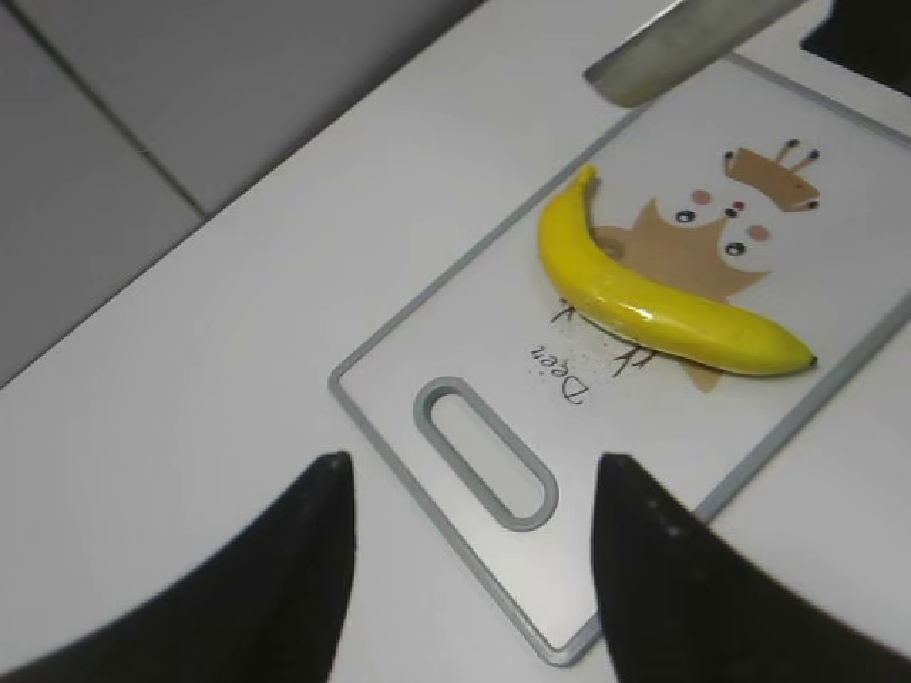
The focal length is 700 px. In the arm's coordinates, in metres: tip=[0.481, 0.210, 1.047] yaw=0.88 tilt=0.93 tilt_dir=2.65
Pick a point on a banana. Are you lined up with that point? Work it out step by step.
Banana: at (665, 319)
Going straight down, the gripper lands at: (605, 664)
Error right in the image ≈ 0.053 m
Error up in the image ≈ 0.164 m
Image right, in the arm's axes = (cos(yaw), sin(yaw)) = (cos(0.88), sin(0.88)) = (0.637, 0.771)
Image up, in the arm's axes = (-sin(yaw), cos(yaw)) = (-0.771, 0.637)
Move = error right × image right + error up × image up = 0.053 × (0.637, 0.771) + 0.164 × (-0.771, 0.637) = (-0.093, 0.145) m
New position = tip + move = (0.481, 0.210) + (-0.093, 0.145) = (0.388, 0.355) m
Length of the move = √((-0.093)² + 0.145²) = 0.172 m
Lined up (within 0.02 m)? 0.172 ≥ 0.02, so no
